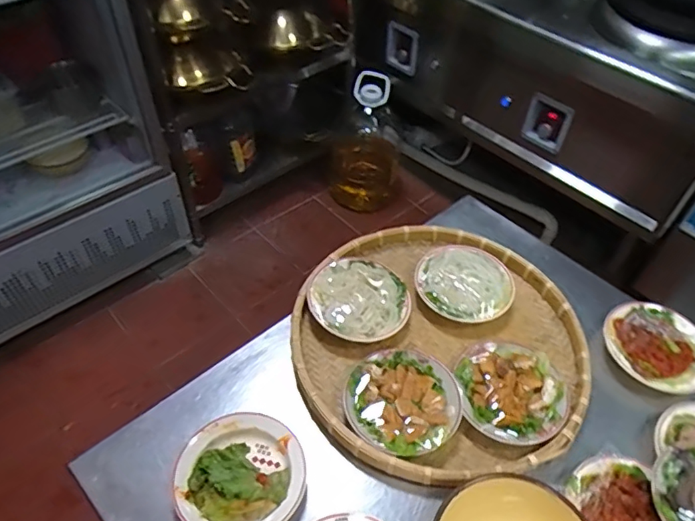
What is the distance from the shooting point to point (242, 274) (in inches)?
58.74

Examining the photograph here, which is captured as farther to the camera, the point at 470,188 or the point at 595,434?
the point at 470,188

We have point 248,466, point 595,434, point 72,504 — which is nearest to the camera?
point 248,466

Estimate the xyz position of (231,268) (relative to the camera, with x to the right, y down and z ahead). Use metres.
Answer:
(-0.332, 0.027, 1.487)

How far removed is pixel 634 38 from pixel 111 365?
4.919 feet

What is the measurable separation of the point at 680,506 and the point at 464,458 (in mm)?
233

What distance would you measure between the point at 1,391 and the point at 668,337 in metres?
1.271

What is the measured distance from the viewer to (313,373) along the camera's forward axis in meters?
0.679

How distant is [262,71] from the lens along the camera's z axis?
4.300 feet

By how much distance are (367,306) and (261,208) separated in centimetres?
95.2

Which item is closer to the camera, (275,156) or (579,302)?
(579,302)

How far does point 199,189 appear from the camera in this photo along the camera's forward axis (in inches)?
54.32

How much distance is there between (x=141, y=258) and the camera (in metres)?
1.318

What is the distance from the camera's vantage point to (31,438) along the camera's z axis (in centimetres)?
113.6

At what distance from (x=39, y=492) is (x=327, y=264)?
0.820 meters

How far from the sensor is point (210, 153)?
1.359m

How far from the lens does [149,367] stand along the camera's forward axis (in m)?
1.289

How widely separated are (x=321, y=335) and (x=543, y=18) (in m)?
1.113

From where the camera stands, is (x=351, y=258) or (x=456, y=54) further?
(x=456, y=54)

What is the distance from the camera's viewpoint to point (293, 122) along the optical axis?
5.732ft

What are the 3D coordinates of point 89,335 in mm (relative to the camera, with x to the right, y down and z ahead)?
(-617, 182, 1233)

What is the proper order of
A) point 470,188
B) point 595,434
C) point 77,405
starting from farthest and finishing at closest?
point 470,188, point 77,405, point 595,434

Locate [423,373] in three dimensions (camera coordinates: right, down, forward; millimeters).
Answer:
(100, 148, 661)
